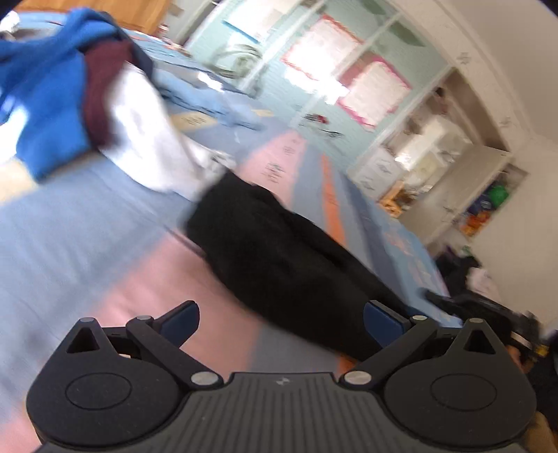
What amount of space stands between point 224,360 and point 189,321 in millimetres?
89

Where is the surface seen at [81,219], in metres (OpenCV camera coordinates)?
(-0.174, -0.018, 0.177)

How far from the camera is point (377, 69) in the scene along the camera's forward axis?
1.835 meters

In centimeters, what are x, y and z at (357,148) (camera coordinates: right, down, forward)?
(69.9, -85.5, 223.8)

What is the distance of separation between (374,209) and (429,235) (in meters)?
1.676

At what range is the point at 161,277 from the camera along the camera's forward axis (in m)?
0.202

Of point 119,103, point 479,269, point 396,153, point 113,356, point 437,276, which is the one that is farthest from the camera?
point 396,153

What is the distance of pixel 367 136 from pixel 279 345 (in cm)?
233.9

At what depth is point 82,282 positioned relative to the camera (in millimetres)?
145

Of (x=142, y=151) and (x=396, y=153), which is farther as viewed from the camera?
(x=396, y=153)

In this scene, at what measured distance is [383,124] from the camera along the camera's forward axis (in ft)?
6.883

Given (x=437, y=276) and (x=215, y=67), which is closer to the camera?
(x=437, y=276)

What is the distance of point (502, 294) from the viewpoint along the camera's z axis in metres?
1.545

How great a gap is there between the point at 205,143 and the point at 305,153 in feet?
2.320

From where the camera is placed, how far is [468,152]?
8.628 ft

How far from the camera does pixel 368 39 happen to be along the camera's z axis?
169.2 centimetres

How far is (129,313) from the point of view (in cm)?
15.9

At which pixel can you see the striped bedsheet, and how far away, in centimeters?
(87, 237), 17.2 centimeters

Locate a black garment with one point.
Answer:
(279, 258)
